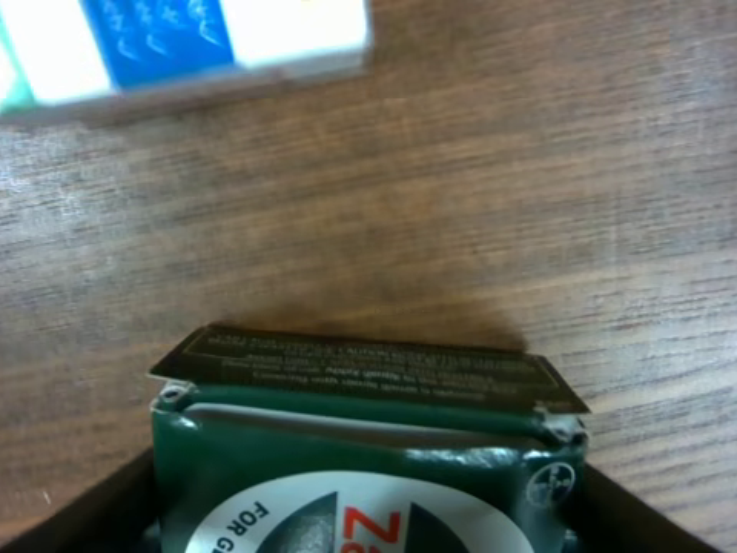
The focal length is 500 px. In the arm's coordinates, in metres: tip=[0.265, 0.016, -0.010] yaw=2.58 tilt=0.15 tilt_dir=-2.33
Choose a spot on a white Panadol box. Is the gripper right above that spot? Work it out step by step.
White Panadol box: pixel (8, 56)
Spot straight below the gripper: (368, 444)
Offset right in the picture ≈ -0.039 m
Offset up in the picture ≈ 0.068 m
Picture right, in the arm's axes = (cos(yaw), sin(yaw)) = (cos(2.58), sin(2.58)) = (-0.846, 0.533)
Picture up, in the arm's axes = (-sin(yaw), cos(yaw)) = (-0.533, -0.846)
Move = offset right * picture right + offset up * picture up = -0.039 * (-0.846, 0.533) + 0.068 * (-0.533, -0.846) = (-0.003, -0.078) m
Target = tip + move = (0.265, 0.016) + (-0.003, -0.078) = (0.262, -0.062) m
Length of the move = sqrt((-0.003)^2 + (-0.078)^2) = 0.078 m
Lined up (within 0.02 m)? 0.078 >= 0.02, so no
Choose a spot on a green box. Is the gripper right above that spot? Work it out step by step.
Green box: pixel (349, 446)
Spot straight below the gripper: (368, 444)
Offset right in the picture ≈ -0.003 m
Offset up in the picture ≈ 0.019 m
Picture right, in the arm's axes = (cos(yaw), sin(yaw)) = (cos(2.58), sin(2.58)) = (-0.846, 0.533)
Picture up, in the arm's axes = (-sin(yaw), cos(yaw)) = (-0.533, -0.846)
Move = offset right * picture right + offset up * picture up = -0.003 * (-0.846, 0.533) + 0.019 * (-0.533, -0.846) = (-0.008, -0.018) m
Target = tip + move = (0.265, 0.016) + (-0.008, -0.018) = (0.257, -0.002) m
Length of the move = sqrt((-0.008)^2 + (-0.018)^2) = 0.01970 m
Lined up (within 0.02 m)? 0.01970 < 0.02, so yes
